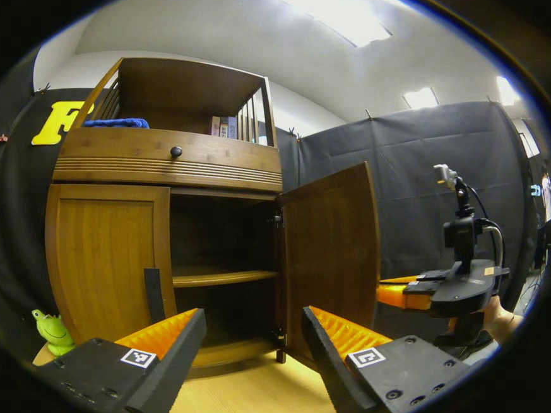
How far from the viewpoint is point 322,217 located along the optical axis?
15.50 inches

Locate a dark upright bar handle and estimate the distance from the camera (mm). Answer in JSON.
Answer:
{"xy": [153, 295], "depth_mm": 286}

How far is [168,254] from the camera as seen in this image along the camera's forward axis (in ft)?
1.119

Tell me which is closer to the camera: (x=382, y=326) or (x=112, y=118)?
(x=112, y=118)

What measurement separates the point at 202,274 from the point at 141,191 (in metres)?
0.274

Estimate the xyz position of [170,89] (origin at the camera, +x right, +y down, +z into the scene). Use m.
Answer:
(-0.421, -0.573, 0.633)

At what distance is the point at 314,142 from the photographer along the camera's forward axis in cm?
148.1

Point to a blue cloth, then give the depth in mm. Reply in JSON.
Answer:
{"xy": [117, 123], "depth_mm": 345}

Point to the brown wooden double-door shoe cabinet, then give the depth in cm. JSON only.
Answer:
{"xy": [165, 238], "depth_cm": 34.4}

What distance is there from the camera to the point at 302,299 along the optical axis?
417mm

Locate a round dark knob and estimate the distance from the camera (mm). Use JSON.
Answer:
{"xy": [176, 152], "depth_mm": 375}

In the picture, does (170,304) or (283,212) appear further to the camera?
(283,212)

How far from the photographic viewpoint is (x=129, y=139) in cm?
33.0

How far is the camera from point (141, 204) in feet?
1.071

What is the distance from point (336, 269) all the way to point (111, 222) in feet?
1.428

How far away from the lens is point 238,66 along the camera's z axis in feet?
6.092

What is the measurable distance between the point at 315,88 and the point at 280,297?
9.370 feet

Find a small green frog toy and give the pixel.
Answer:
[54,331]

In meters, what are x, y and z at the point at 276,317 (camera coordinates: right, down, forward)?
(0.011, 0.361, 0.501)

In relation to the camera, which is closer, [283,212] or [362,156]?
[283,212]

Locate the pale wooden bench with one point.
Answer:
(253, 402)

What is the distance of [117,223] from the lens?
29.2 cm

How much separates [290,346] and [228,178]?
1.742ft
